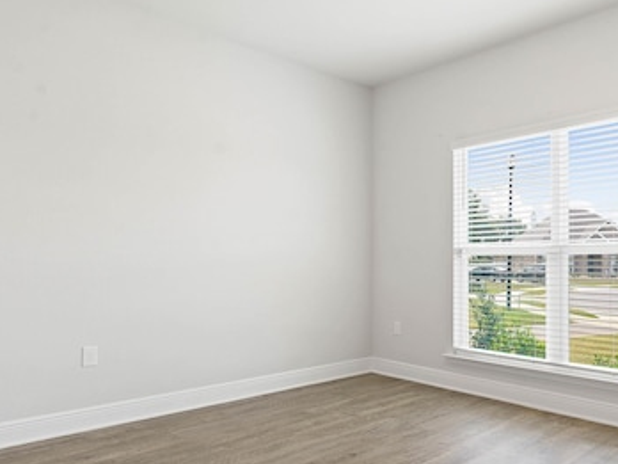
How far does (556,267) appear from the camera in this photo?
3574mm

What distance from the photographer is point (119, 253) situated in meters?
3.82

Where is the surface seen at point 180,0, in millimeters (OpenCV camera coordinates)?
(-788, -1485, 3797)

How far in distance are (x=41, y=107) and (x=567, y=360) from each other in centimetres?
371

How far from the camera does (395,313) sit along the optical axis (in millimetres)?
4844

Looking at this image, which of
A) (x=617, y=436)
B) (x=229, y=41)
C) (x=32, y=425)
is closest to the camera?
(x=617, y=436)

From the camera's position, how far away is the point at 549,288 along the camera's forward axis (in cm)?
360

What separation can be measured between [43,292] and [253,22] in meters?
2.23

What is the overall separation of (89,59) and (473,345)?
3.36 metres

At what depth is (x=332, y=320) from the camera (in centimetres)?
484

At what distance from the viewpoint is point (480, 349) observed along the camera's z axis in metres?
4.11

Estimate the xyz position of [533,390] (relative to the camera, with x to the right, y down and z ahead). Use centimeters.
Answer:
(162, 114, 360)

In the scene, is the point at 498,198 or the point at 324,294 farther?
the point at 324,294

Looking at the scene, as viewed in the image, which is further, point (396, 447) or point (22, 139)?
point (22, 139)

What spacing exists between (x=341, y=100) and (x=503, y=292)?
2.28m

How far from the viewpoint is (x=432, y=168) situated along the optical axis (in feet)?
14.9

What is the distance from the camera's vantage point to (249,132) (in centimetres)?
445

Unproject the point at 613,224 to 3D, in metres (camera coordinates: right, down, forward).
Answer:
(2.00, -0.05, 3.24)

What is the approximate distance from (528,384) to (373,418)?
3.82 feet

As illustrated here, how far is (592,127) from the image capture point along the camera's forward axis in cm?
339

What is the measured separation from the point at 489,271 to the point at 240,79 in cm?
245

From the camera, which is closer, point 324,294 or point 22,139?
point 22,139

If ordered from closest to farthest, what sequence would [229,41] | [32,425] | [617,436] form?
[617,436] → [32,425] → [229,41]
